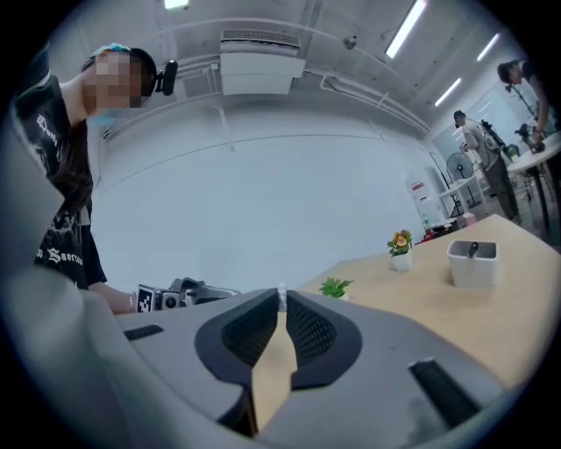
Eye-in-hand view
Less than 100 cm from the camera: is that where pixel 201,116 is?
no
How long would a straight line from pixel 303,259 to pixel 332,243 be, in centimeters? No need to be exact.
~30 cm
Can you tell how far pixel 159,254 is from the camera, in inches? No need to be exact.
~32 in
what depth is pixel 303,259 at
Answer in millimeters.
~998 mm
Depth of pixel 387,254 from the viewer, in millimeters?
~619 mm
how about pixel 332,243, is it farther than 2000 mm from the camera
no
